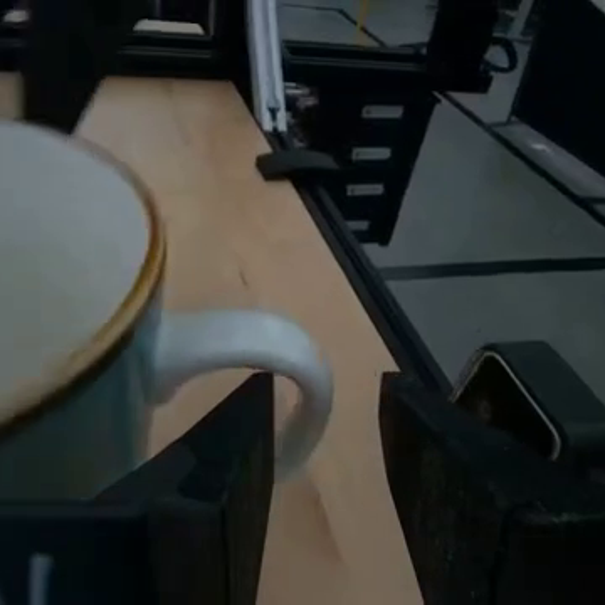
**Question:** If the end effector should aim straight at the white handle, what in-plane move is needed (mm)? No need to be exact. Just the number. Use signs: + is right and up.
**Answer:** -26, 11

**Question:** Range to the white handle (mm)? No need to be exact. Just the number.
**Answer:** 110

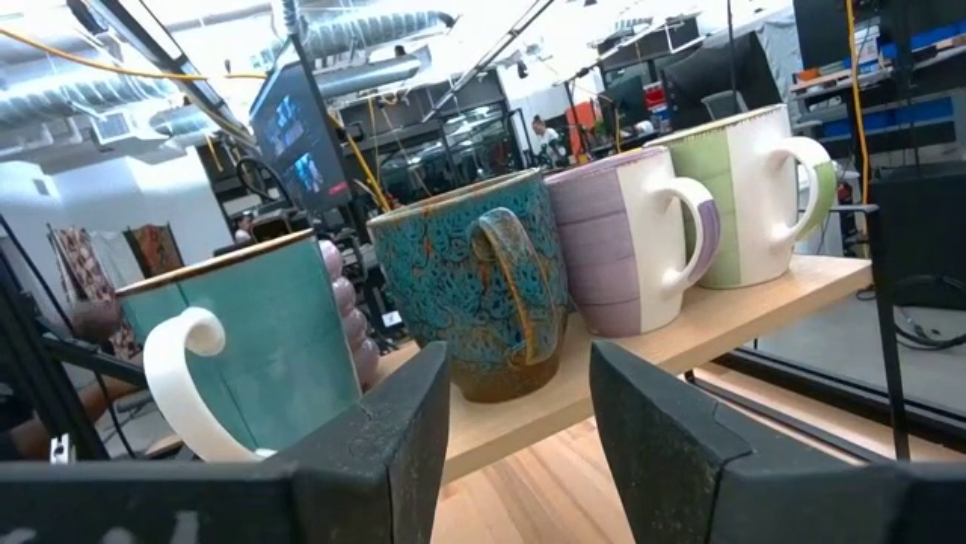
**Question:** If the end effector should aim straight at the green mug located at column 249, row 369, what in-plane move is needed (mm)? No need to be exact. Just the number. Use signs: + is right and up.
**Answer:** -114, -61

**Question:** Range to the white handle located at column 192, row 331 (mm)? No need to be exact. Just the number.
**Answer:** 198

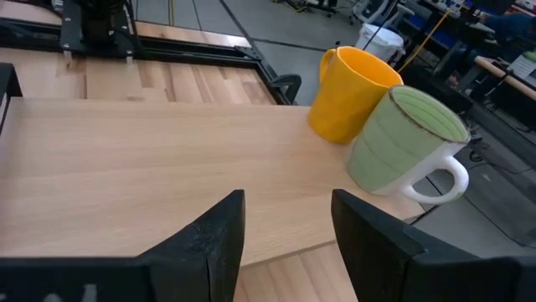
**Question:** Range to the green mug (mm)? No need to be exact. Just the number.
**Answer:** 248

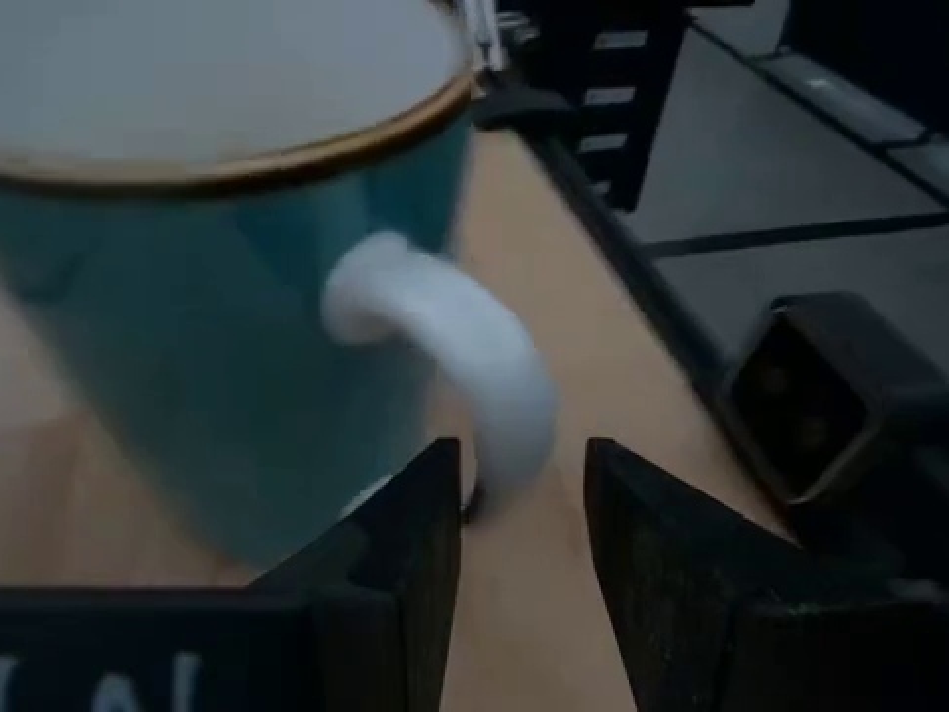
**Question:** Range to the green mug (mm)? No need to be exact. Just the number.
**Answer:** 85

